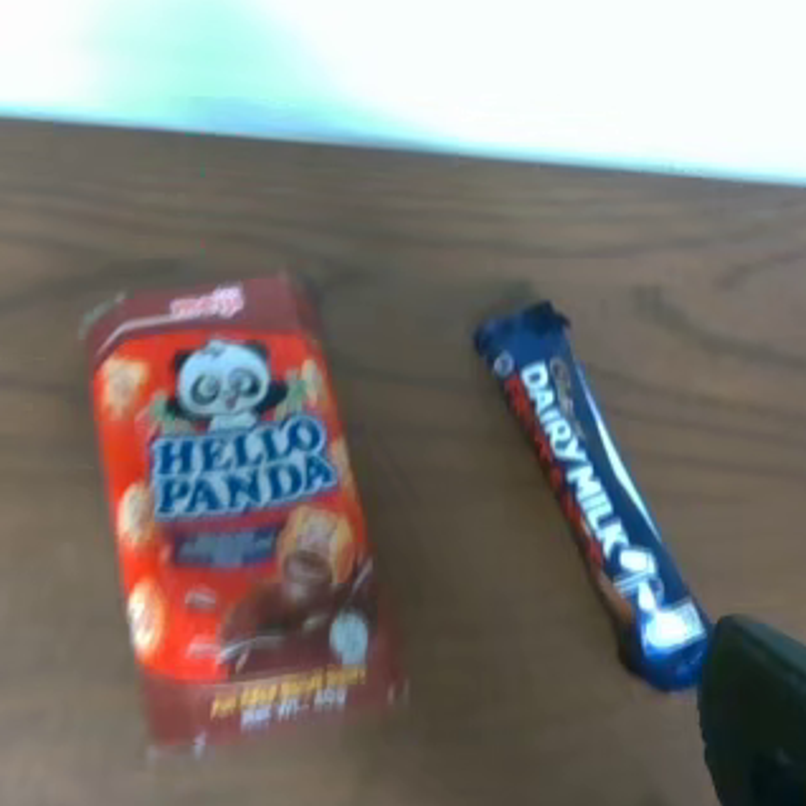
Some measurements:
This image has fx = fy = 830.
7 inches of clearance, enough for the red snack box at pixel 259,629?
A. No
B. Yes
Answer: B
